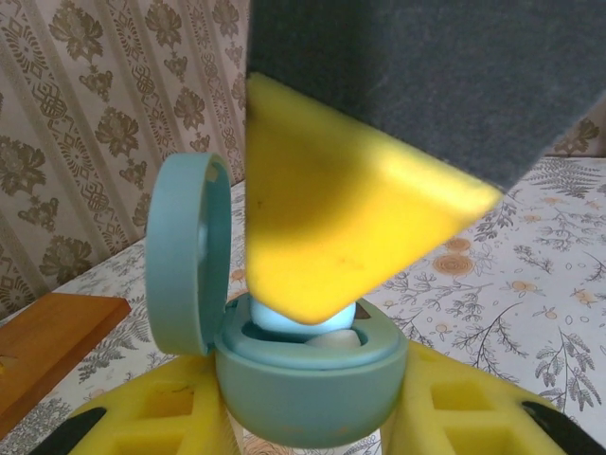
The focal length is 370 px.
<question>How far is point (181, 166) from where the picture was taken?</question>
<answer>Around 6.2 cm.</answer>
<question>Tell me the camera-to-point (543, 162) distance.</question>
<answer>It's 57.4 cm away.</answer>
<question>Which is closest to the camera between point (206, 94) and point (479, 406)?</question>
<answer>Pretty sure it's point (479, 406).</answer>
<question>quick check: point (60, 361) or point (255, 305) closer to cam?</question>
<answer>Point (255, 305).</answer>
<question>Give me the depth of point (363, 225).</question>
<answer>Estimated at 4.8 cm.</answer>
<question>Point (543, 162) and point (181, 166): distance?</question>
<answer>Estimated: 65.2 cm.</answer>
